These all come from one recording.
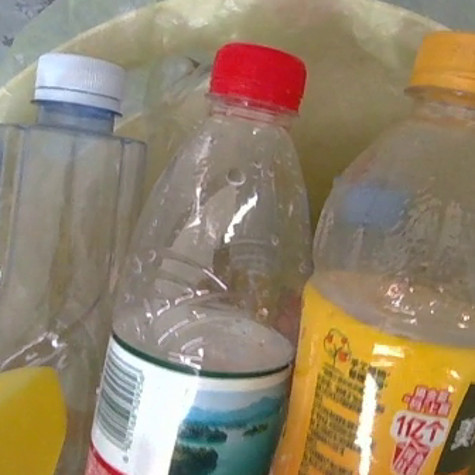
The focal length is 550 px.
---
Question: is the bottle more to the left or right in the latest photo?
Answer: right

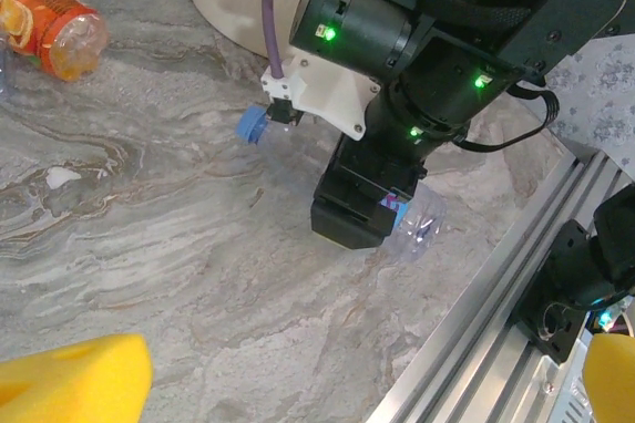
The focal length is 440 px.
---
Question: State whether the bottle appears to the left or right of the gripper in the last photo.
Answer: left

